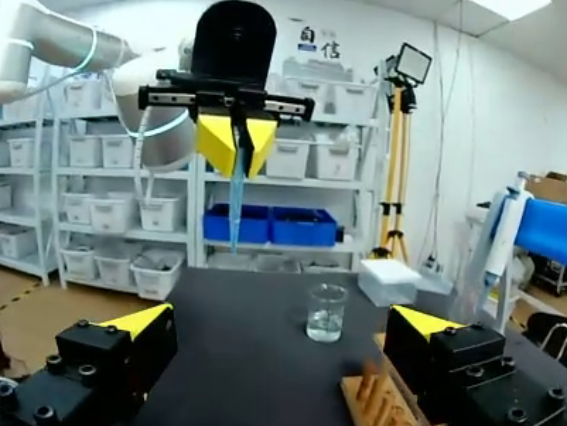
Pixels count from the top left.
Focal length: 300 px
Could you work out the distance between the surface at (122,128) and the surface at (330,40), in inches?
Somewhere around 75.5 inches.

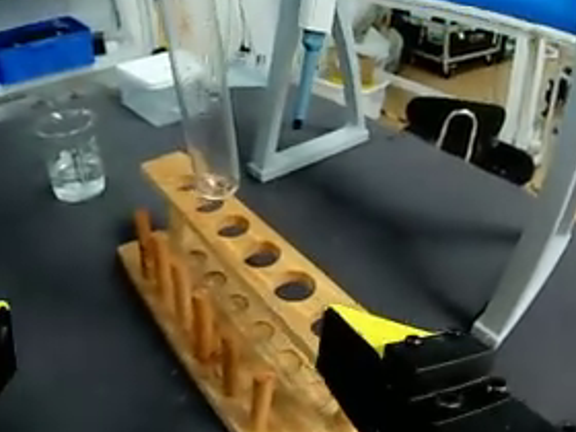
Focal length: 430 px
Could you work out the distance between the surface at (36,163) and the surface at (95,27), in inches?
Somewhere around 76.5 inches.

